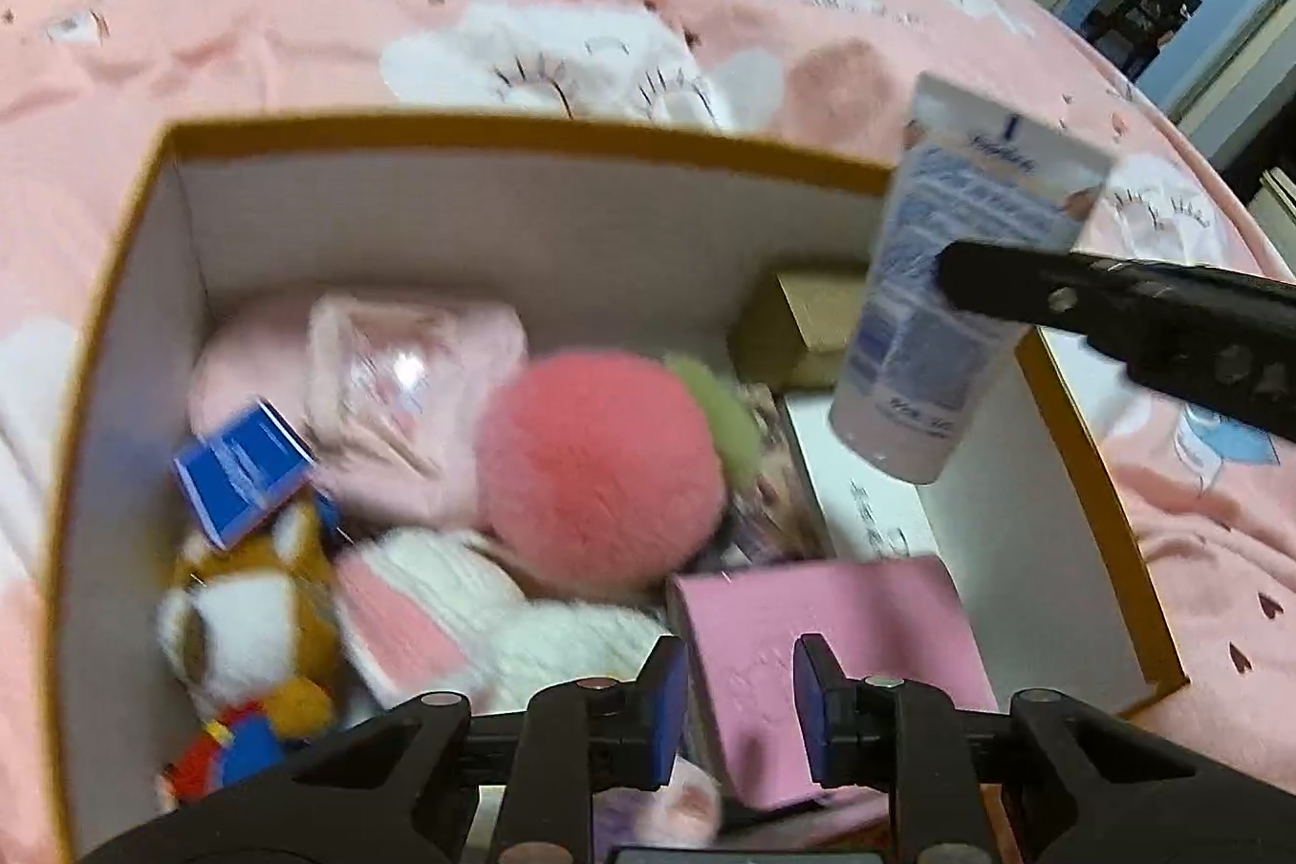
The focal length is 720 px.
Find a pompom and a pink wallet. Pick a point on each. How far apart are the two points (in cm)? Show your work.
Pompom: at (597, 460), depth: about 19.9 cm
Pink wallet: at (884, 615), depth: about 23.9 cm
Gap in the image plane: about 10.3 cm
Depth gap = 23.9 - 19.9 = 4.0 cm
Total distance = sqrt(gap in the image plane^2 + depth gap^2) = sqrt(10.3^2 + 4.0^2) = 11.0 cm
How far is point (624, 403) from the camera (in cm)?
20.6
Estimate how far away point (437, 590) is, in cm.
18.2
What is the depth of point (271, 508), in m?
0.16
